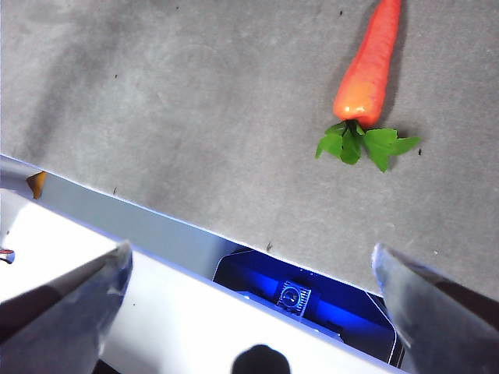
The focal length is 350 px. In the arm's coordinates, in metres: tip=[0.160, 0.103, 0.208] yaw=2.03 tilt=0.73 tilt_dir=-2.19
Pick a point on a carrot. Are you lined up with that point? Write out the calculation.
Carrot: pixel (366, 71)
Going straight down, the gripper lands at: (340, 268)
Error right in the image: about 0.035 m
Error up in the image: about 0.167 m
Image right, in the arm's axes = (cos(yaw), sin(yaw)) = (cos(2.03), sin(2.03)) = (-0.443, 0.896)
Image up, in the arm's axes = (-sin(yaw), cos(yaw)) = (-0.896, -0.443)
Move = error right * image right + error up * image up = 0.035 * (-0.443, 0.896) + 0.167 * (-0.896, -0.443) = (-0.165, -0.043) m
Target = tip + move = (0.160, 0.103) + (-0.165, -0.043) = (-0.005, 0.060) m
Length of the move = sqrt((-0.165)^2 + (-0.043)^2) = 0.171 m
Lined up (within 0.02 m)? 0.171 >= 0.02, so no
